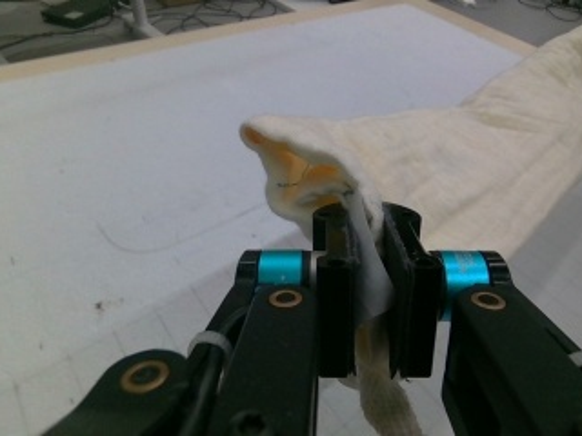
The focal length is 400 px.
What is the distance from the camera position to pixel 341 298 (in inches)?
3.04

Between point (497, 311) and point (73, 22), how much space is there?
7.399ft

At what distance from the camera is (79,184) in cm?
25.3

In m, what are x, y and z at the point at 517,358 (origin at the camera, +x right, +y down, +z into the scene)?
(0.032, 0.020, 0.054)

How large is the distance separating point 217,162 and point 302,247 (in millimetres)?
93

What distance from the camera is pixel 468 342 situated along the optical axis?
63 mm

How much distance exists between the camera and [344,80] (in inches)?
14.42

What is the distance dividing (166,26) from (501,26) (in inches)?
76.49

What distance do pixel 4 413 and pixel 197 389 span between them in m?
0.152

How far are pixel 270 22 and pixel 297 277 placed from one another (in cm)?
45.4

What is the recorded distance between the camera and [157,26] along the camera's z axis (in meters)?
1.939

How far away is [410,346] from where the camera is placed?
0.254 ft

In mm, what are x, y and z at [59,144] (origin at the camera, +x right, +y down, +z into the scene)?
(-157, -50, 280)

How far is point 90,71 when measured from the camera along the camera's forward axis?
352 mm

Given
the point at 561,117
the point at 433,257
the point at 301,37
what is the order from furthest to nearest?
the point at 301,37 > the point at 561,117 > the point at 433,257

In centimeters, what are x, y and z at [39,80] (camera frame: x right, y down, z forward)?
(-20.5, -11.2, 33.7)

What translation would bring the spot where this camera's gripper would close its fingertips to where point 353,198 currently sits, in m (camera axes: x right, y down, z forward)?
(-0.002, -0.011, -0.003)

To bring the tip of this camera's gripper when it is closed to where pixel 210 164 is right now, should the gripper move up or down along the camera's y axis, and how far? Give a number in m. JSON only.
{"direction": "up", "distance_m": 0.043}

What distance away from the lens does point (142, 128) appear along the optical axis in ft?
0.975

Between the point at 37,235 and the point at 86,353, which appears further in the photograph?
the point at 37,235

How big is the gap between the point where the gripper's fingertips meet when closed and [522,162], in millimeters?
122

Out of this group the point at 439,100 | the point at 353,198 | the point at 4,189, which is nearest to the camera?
the point at 353,198

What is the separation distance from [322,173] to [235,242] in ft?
0.384

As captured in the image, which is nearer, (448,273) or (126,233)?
(448,273)

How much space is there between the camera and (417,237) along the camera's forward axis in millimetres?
95

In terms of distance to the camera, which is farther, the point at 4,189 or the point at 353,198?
the point at 4,189

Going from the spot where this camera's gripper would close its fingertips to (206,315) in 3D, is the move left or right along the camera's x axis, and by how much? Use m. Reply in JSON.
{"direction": "left", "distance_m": 0.060}
